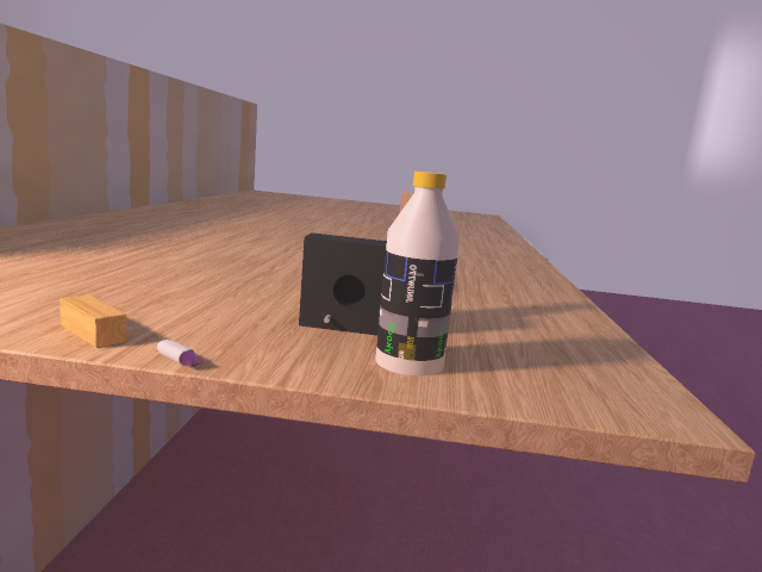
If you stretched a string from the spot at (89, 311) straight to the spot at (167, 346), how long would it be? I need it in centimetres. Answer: 9.1
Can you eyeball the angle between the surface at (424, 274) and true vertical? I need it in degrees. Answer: 0
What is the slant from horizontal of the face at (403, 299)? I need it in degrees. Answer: 90
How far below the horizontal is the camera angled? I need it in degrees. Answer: 13
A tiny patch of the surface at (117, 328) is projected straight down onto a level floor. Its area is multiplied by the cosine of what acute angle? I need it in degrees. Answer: 90
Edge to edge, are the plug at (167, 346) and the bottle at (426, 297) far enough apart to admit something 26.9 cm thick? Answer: no
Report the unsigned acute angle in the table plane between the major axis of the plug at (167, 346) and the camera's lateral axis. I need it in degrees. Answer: 38
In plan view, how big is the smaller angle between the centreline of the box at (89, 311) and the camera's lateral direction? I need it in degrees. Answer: 40
